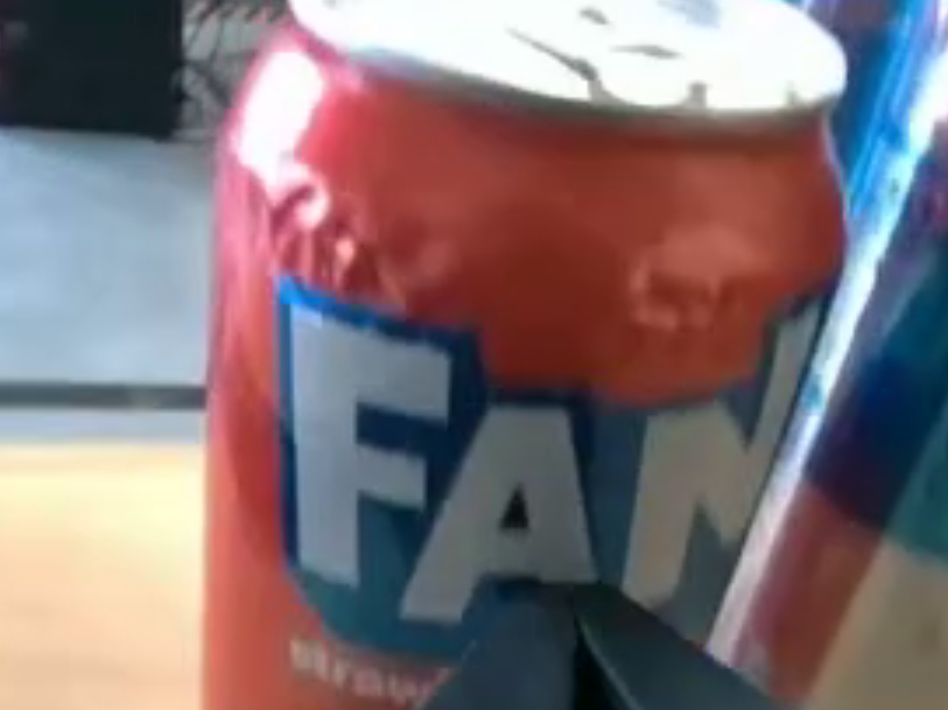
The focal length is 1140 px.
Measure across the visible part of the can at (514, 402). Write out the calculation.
True span ≈ 5.7 cm
Edge pixels: (210, 392), (790, 412)
Span in pixels = √((790 - 210)² + (412 - 392)²) = 580 px
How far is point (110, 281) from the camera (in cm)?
210.5
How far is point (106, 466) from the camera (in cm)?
23.7
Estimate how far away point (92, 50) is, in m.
2.551
